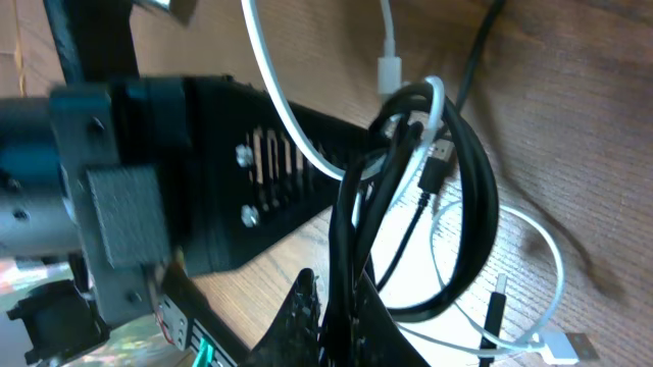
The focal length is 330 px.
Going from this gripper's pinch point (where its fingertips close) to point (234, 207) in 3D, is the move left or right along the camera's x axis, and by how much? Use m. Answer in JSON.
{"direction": "left", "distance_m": 0.028}

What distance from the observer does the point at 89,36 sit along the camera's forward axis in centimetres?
10.6

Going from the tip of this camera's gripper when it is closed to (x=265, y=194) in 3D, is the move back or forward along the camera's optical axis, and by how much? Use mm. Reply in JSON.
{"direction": "forward", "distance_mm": 19}

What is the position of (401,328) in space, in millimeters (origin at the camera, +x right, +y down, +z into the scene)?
(59, 112, 251)

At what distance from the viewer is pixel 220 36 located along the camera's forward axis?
1.009ft

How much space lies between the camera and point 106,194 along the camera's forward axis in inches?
3.06

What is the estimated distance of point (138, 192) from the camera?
8.0cm

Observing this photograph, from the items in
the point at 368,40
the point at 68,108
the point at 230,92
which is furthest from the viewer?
the point at 368,40

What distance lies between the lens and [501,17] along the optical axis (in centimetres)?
17.4

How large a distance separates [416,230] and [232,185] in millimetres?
160

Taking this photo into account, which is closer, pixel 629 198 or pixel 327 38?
pixel 629 198

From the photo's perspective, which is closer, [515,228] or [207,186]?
[207,186]

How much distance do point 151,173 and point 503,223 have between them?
189 millimetres

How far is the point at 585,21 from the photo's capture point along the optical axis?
155mm

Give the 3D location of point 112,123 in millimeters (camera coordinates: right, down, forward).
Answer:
(-49, -13, 76)

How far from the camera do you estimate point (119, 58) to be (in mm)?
118

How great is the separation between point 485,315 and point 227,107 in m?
0.206

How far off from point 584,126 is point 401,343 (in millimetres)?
164

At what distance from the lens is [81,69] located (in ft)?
0.342

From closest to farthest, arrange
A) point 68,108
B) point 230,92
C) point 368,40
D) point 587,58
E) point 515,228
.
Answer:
1. point 68,108
2. point 230,92
3. point 587,58
4. point 515,228
5. point 368,40

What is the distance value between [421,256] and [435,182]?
0.062m

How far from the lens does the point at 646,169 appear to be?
0.153 meters

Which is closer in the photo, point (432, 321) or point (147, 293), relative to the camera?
point (147, 293)

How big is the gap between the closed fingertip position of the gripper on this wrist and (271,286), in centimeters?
26.0

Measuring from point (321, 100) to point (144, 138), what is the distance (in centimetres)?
18.0

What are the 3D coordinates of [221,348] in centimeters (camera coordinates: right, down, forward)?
(-12.0, 19.7, 39.0)

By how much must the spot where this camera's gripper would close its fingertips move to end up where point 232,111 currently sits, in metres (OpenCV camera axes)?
(-0.027, -0.056, 0.004)
